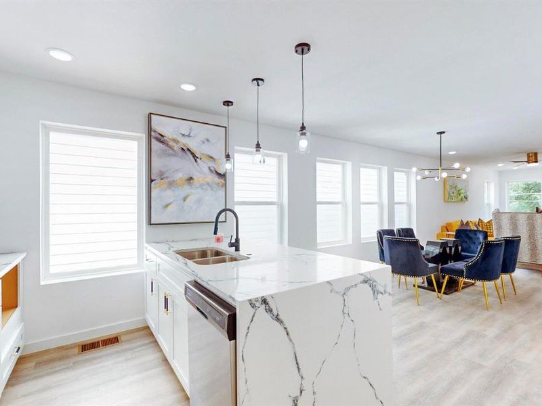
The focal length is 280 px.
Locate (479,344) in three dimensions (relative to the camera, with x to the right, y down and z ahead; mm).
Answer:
(1991, 1358, 2716)

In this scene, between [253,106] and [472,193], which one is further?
[472,193]

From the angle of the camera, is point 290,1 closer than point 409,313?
Yes

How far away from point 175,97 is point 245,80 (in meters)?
0.90

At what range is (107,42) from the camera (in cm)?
199

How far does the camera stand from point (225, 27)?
1.84 m

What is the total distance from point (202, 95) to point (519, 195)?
11664 millimetres

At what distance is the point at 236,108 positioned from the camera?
11.2 ft

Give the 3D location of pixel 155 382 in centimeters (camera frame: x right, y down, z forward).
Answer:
(-89, 138, 213)

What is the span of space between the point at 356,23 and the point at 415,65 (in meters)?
0.90

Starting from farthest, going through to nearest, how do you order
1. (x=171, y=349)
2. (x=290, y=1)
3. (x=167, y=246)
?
(x=167, y=246)
(x=171, y=349)
(x=290, y=1)

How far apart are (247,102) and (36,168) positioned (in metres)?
2.20

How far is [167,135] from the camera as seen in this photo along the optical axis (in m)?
3.18

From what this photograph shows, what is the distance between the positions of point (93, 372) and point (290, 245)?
275cm

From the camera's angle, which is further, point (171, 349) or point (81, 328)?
point (81, 328)

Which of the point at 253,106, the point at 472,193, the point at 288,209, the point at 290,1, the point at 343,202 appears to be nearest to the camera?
the point at 290,1

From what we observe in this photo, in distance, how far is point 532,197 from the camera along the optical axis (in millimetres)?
9577

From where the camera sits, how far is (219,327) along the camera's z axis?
1.29 meters

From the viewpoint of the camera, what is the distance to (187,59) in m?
2.26

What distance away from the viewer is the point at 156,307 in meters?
2.56

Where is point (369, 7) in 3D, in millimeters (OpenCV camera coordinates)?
(582, -1158, 1665)

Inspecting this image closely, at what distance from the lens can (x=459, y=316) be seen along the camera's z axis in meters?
3.37

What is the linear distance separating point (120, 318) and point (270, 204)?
2391 mm
